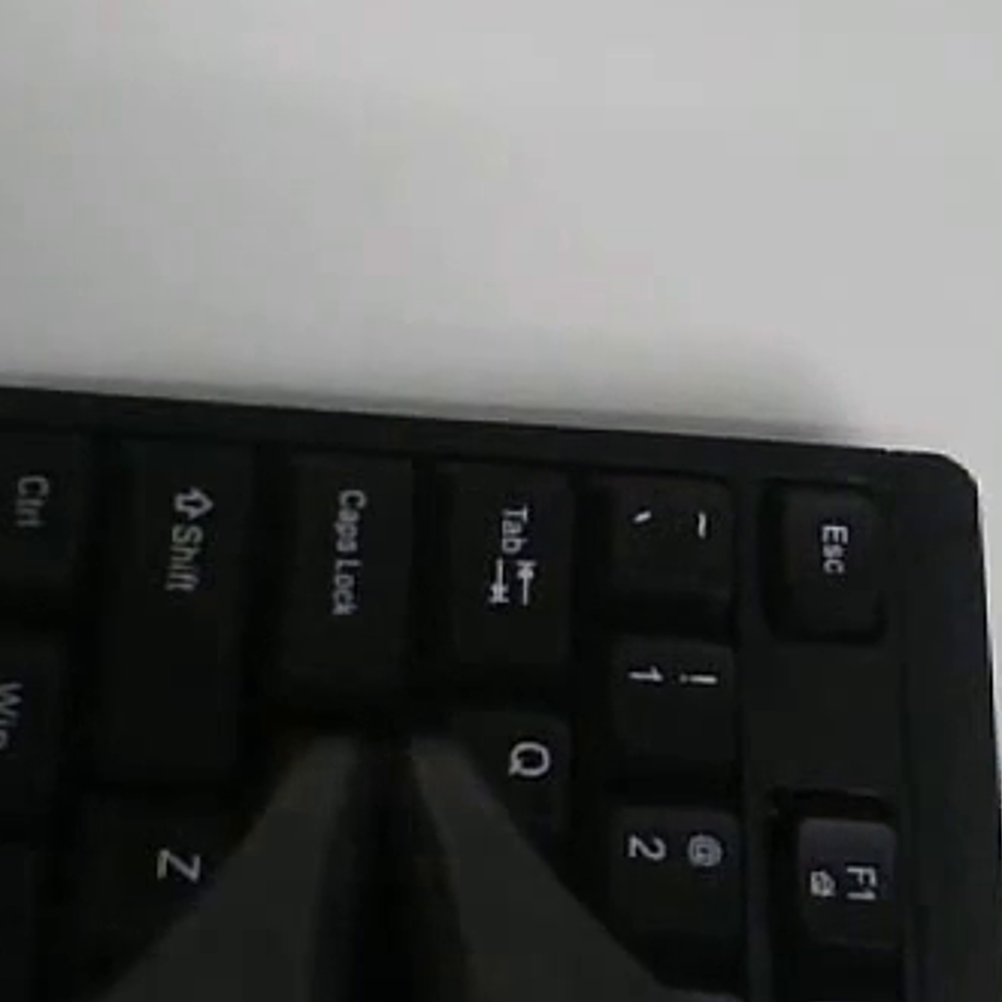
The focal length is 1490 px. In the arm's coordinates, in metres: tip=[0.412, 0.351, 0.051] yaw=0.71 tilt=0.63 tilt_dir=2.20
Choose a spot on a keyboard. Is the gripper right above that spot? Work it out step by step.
Keyboard: at (77, 613)
Where the gripper would land: (334, 924)
Error right in the image: about -0.031 m
Error up in the image: about 0.035 m
Image right, in the arm's axes = (cos(yaw), sin(yaw)) = (cos(0.71), sin(0.71)) = (0.758, 0.652)
Image up, in the arm's axes = (-sin(yaw), cos(yaw)) = (-0.652, 0.758)
Move = error right * image right + error up * image up = -0.031 * (0.758, 0.652) + 0.035 * (-0.652, 0.758) = (-0.046, 0.006) m
Goal = tip + move = (0.412, 0.351) + (-0.046, 0.006) = (0.366, 0.357) m
Length of the move = sqrt((-0.046)^2 + 0.006^2) = 0.046 m
Lined up (within 0.02 m)? 0.046 >= 0.02, so no
